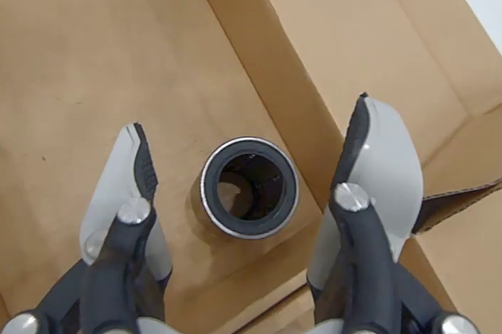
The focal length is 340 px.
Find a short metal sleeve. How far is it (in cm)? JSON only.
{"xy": [249, 195], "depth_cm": 23.0}
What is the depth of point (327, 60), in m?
0.216
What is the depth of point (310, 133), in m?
0.226
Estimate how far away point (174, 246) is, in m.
0.222
